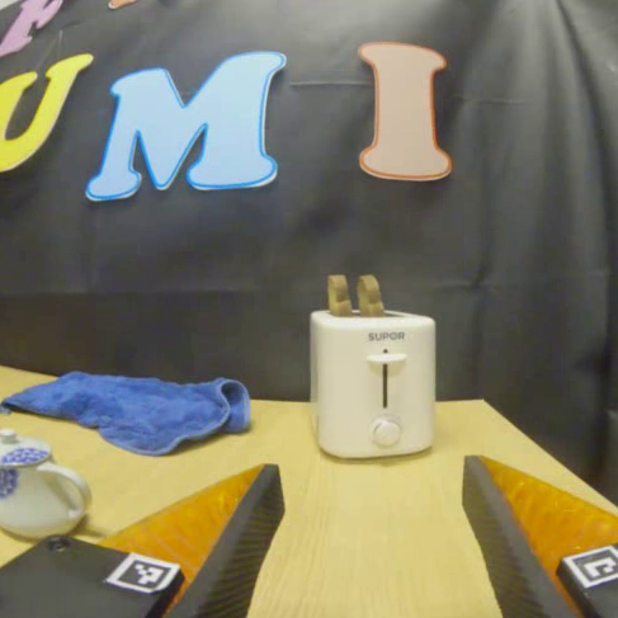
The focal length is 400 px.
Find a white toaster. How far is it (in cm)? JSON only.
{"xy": [368, 349], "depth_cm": 40.0}
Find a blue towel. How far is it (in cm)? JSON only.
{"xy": [154, 413], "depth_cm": 43.8}
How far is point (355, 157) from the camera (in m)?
0.651
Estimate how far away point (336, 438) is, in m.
0.399
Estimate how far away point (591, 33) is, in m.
0.527
